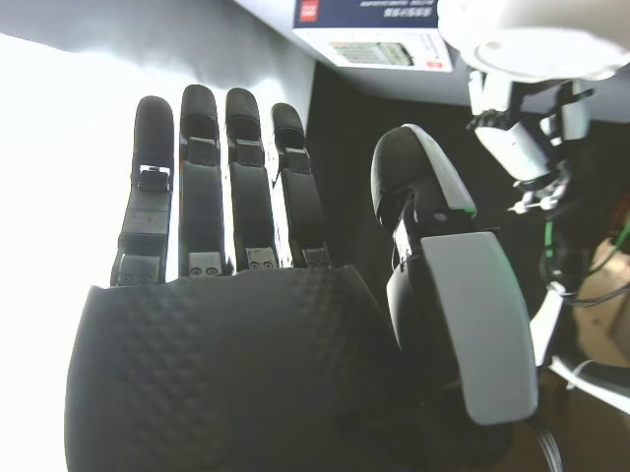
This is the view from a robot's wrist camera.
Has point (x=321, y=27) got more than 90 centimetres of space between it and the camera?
No
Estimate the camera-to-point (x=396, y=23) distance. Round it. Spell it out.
Thirty-five centimetres
